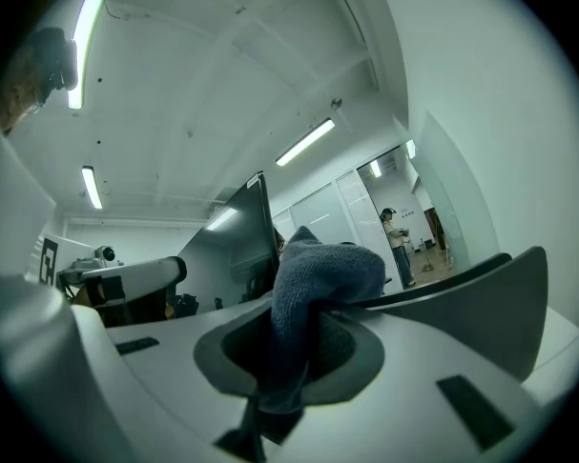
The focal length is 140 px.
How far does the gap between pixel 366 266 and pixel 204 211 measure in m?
5.10

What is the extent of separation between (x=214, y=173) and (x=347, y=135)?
122.72 inches

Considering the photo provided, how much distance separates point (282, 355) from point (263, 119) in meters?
3.08

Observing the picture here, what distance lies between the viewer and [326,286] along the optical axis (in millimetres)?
80

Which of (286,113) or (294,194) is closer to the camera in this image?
(286,113)

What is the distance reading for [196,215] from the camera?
4.06 meters

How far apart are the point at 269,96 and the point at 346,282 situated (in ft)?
9.43

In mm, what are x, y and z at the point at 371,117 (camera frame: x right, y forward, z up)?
(1558, 2066, 2147)

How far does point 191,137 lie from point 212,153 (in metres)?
0.59

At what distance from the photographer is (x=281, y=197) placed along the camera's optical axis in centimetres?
351.2

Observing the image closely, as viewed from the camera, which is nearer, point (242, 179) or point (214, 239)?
point (214, 239)

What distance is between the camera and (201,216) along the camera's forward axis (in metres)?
4.17

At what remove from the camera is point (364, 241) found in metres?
2.30

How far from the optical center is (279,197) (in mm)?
3562

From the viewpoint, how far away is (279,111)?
2.16 meters

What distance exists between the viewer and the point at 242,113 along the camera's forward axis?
1996 mm

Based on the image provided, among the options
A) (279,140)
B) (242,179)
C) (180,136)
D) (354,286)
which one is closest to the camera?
(354,286)

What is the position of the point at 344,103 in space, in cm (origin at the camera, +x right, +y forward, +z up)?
(114.6, 225.6, 264.0)

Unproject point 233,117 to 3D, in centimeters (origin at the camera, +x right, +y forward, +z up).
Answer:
(-97.8, 200.1, 196.7)

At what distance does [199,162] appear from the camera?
2641 millimetres

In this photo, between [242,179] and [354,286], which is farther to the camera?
[242,179]

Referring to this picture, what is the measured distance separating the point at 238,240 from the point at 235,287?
0.06m

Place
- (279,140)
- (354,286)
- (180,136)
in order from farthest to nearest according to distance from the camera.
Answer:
(279,140)
(180,136)
(354,286)
